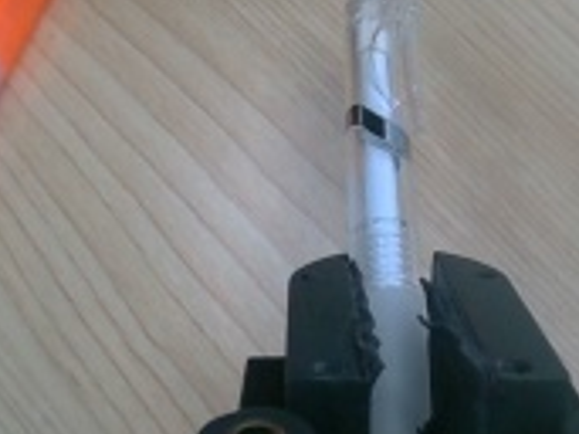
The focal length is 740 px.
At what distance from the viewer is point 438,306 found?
88 mm

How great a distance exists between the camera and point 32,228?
18.1cm

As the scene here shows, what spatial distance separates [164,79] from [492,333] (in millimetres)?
145

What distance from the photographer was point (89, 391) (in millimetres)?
157

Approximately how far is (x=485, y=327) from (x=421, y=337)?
0.014 meters

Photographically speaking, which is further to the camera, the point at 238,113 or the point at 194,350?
the point at 238,113

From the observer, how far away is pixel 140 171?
186 millimetres

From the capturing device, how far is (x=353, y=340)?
0.258 feet

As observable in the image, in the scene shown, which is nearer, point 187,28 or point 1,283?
point 1,283

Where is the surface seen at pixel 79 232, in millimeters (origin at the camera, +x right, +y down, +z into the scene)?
(-50, 4, 179)

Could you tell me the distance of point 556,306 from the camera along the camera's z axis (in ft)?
0.507

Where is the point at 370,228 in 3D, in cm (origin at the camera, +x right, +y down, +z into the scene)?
(1.1, 0.2, 10.0)

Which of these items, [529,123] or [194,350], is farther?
[529,123]

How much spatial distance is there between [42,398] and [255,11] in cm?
11.9

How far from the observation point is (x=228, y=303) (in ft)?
0.538

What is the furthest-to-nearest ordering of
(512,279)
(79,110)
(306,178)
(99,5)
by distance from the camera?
(99,5), (79,110), (306,178), (512,279)

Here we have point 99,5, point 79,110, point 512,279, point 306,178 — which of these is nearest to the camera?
point 512,279

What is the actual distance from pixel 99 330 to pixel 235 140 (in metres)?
0.058

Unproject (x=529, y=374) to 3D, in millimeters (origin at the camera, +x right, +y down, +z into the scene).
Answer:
(24, 15, 70)

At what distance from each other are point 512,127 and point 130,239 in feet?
0.317

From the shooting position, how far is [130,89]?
0.661 feet

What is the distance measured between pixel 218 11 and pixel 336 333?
0.153 meters

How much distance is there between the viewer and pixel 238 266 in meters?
0.169
